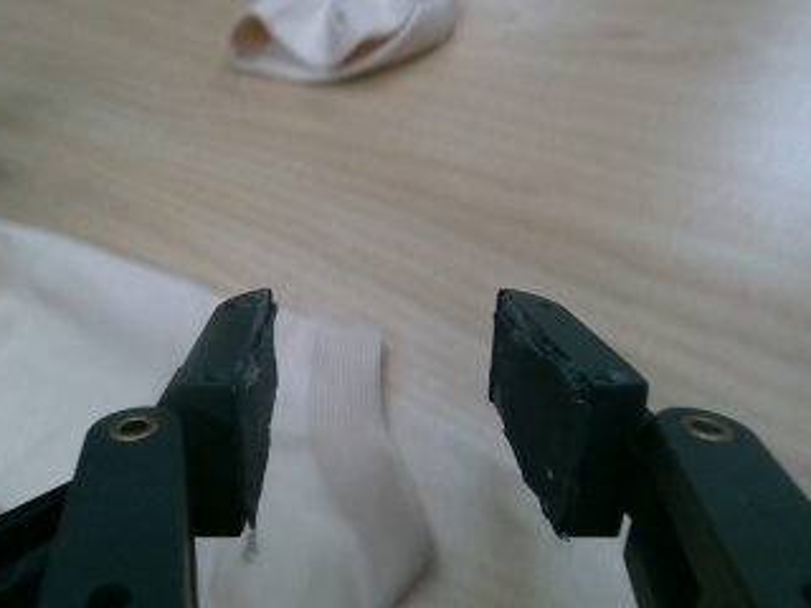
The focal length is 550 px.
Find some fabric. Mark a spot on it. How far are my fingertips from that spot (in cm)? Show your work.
Where the fingertips would meet: pixel (384, 335), depth ≈ 11.2 cm
Fabric: pixel (302, 41), depth ≈ 23.1 cm
Forward = object depth − fingertip depth = 23.1 − 11.2 = 11.9 cm
Right of the fingertips ≈ -2.5 cm
Down from the fingertips ≈ -11.7 cm
Straight-line distance = √(forward² + right² + down²) = √(11.9² + (-2.5)² + (-11.7)²) = 16.9 cm
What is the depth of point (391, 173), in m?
0.19
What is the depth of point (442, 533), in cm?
12.4
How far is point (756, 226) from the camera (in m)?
0.15
